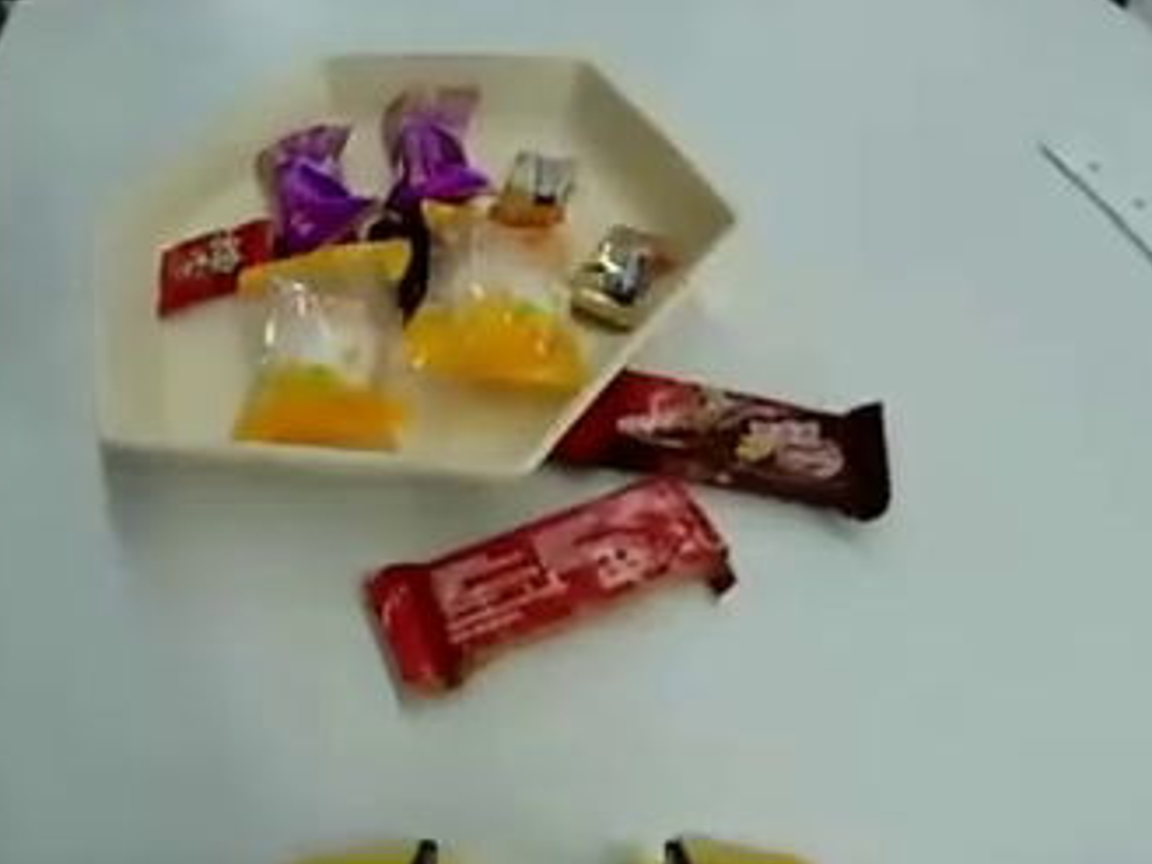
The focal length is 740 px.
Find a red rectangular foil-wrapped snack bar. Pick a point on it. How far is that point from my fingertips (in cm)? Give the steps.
Where the fingertips would meet: pixel (616, 821), depth ≈ 12.8 cm
Red rectangular foil-wrapped snack bar: pixel (449, 610), depth ≈ 17.2 cm
Forward = object depth − fingertip depth = 17.2 − 12.8 = 4.4 cm
Right of the fingertips ≈ -3.6 cm
Down from the fingertips ≈ -3.4 cm
Distance = √(forward² + right² + down²) = √(4.4² + (-3.6)² + (-3.4)²) = 6.6 cm
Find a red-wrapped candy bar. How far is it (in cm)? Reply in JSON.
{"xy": [653, 425], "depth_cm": 19.5}
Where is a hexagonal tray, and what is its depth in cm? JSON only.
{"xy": [169, 372], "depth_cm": 21.1}
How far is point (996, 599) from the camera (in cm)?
18.9
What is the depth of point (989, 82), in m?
0.345
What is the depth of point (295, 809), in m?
0.160
